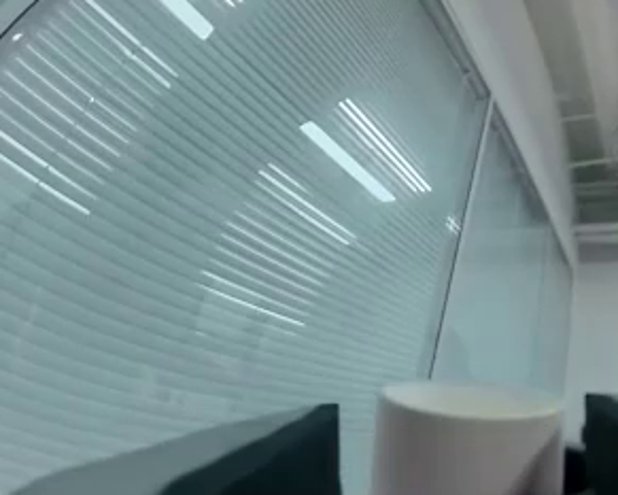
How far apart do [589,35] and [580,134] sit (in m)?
1.039

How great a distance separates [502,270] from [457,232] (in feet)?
1.420

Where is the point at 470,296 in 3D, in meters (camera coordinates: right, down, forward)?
(0.546, 0.177, 1.011)

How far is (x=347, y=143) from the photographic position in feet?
2.342

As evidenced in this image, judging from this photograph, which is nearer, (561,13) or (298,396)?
(298,396)

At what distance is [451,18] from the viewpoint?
95.9 cm

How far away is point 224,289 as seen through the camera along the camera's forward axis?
0.554 m

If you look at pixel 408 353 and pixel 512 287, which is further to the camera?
pixel 512 287

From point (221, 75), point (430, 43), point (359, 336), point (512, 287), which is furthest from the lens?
point (512, 287)

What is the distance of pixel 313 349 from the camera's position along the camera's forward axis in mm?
642

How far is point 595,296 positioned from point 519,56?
2347 millimetres

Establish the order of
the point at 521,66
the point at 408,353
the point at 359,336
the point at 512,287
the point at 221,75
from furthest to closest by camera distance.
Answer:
the point at 521,66 > the point at 512,287 > the point at 408,353 > the point at 359,336 > the point at 221,75

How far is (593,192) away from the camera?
7.351 ft

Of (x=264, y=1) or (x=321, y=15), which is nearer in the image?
(x=264, y=1)

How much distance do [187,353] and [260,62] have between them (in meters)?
0.504

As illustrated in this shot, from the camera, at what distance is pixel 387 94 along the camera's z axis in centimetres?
79.2

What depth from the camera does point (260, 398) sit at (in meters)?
0.572

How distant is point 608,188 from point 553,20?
172.7 centimetres

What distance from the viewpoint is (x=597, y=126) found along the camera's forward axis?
1766 mm

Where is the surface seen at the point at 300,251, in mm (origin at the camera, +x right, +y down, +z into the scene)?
(-17, 8, 640)

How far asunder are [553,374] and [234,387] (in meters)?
2.290

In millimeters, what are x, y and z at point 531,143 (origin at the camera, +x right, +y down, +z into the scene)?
(1224, -632, 1480)

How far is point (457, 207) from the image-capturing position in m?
0.984
